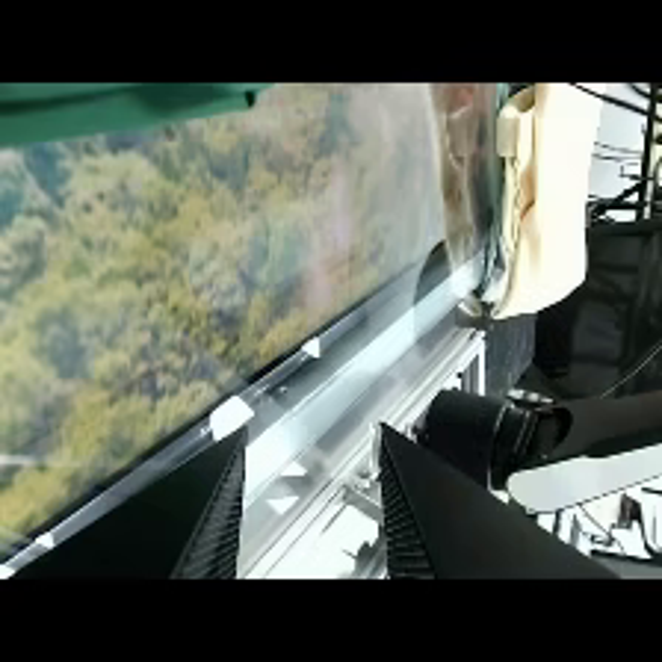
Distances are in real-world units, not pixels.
The vector from the spot at x=515, y=489 to the spot at x=471, y=134 has a length of 37.7 centimetres.
In this image, the depth of the spot at x=515, y=489 is roughly 64.4 centimetres.
Depth comparison of the spot at x=199, y=249 and the spot at x=465, y=267: the farther is the spot at x=465, y=267.
The distance from the camera to the spot at x=178, y=116 is 36.4 centimetres.
From the viewpoint of this photo, the spot at x=169, y=193 is 36.9 centimetres away.
